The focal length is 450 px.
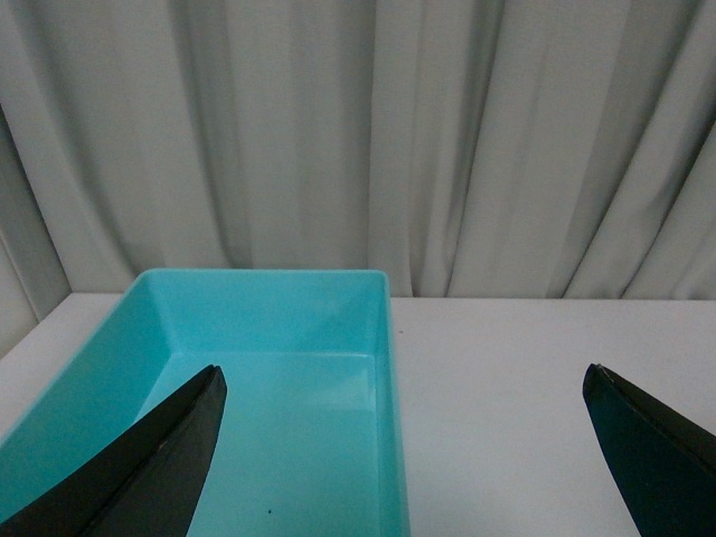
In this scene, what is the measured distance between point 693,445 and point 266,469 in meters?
0.339

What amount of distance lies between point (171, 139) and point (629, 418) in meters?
0.470

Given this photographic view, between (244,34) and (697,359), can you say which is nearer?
(244,34)

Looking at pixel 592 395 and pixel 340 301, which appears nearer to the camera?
pixel 592 395

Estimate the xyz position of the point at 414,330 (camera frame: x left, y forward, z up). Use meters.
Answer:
(-0.066, 0.522, -0.065)

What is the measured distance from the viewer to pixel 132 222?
52.7 centimetres

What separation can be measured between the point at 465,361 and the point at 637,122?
1.011 feet

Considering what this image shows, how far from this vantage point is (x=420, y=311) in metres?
0.555

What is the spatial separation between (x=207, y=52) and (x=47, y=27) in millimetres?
145

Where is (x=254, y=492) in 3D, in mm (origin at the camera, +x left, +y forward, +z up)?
(79, 342, -168)

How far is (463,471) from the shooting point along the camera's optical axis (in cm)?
36.2

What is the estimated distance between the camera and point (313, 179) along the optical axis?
0.487m

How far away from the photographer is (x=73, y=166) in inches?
18.56

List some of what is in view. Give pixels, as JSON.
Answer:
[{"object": "turquoise bin", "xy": [386, 369]}]

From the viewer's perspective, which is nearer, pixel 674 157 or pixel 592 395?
pixel 592 395

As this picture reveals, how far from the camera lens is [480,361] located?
0.476 metres

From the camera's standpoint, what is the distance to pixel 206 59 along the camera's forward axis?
1.413 ft

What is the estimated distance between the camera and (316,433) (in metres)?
0.391
